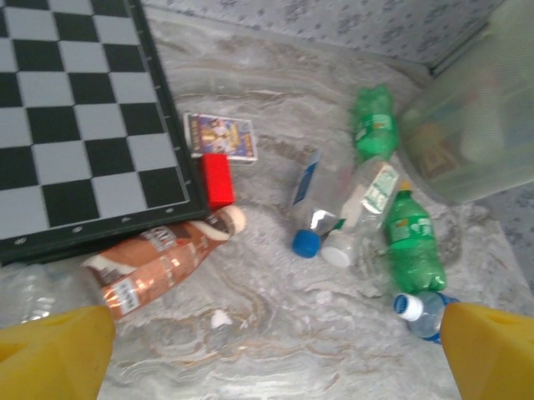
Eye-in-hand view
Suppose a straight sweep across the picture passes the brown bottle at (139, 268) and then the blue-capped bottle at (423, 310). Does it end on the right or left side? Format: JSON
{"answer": "right"}
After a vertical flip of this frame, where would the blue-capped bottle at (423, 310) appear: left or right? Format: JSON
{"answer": "right"}
